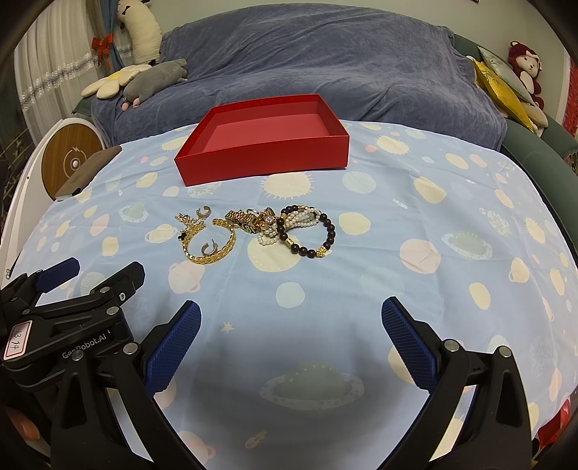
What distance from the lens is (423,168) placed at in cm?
30.2

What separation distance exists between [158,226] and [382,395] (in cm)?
29.9

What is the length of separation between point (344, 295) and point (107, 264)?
28.3 centimetres

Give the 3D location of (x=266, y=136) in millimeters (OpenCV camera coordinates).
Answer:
(-42, -180, 381)

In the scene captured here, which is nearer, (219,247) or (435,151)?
(219,247)

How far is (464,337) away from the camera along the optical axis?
138mm

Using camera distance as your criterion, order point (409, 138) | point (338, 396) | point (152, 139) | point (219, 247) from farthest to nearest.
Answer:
point (152, 139) → point (409, 138) → point (219, 247) → point (338, 396)

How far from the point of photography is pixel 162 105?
2.655ft

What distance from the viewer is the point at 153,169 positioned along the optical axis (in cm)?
35.0

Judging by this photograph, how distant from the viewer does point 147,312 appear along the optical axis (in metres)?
0.17

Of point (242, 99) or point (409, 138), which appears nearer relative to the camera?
point (409, 138)

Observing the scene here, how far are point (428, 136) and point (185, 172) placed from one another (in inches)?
18.78

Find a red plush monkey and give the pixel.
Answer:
[523, 69]

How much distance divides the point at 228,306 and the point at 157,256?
0.11m

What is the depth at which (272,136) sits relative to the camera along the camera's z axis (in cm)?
37.9

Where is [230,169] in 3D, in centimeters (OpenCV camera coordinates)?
(-8.0, -9.0, 28.8)

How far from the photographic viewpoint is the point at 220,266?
0.681ft

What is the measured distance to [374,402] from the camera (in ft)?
0.39
